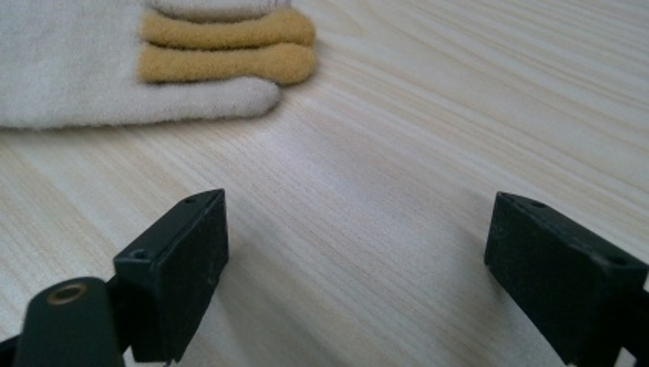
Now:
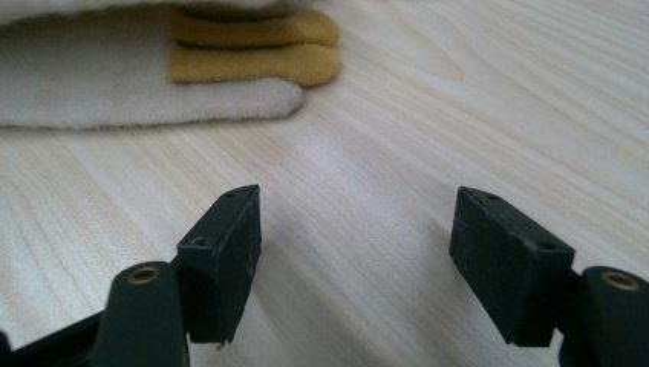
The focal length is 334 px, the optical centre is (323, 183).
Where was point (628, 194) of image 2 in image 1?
[506, 120]
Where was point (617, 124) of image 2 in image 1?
[500, 64]
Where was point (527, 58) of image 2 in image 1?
[423, 15]
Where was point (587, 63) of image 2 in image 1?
[476, 17]
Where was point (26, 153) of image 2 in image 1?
out of view
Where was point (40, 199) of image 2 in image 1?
out of view
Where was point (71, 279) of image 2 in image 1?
out of view
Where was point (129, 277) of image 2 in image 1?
on the gripper
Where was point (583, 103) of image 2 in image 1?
[471, 49]
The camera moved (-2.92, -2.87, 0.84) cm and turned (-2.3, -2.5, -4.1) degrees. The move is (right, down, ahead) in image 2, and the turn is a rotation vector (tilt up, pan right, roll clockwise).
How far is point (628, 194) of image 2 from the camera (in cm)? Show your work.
Match in image 1: (506, 120)
Lens distortion: small
With the camera's turn undone = (506, 120) rotated by (2.3, 2.5, 4.1) degrees = (532, 118)
Shift in x = 532 − 628 = -96 px
Pixels from centre = 532 − 323 = 209 px
Depth = (focal length × move right − pixels from centre × move ahead) ÷ shift = (334 × (-2.92) − 209 × 0.84) ÷ (-96) = (-975.28 − 175.56) ÷ (-96) = -1150.84 ÷ (-96) = 12.0 cm
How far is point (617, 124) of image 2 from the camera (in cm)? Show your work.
Match in image 1: (500, 64)
Lens distortion: small
With the camera's turn undone = (500, 64) rotated by (2.3, 2.5, 4.1) degrees = (531, 60)
Shift in x = 531 − 617 = -86 px
Pixels from centre = 531 − 323 = 208 px
Depth = (focal length × move right − pixels from centre × move ahead) ÷ shift = (334 × (-2.92) − 208 × 0.84) ÷ (-86) = (-975.28 − 174.72) ÷ (-86) = -1150 ÷ (-86) = 13.4 cm
